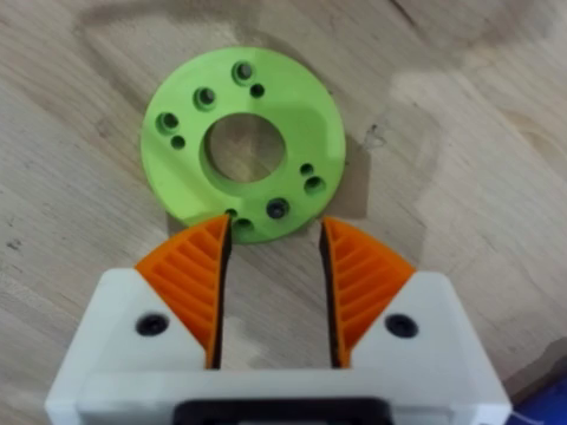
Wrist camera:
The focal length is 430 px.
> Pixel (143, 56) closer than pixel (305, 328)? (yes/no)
yes
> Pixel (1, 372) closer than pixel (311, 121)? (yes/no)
no
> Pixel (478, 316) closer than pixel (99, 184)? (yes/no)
no
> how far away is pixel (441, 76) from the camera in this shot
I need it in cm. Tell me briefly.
Approximately 19.3cm.
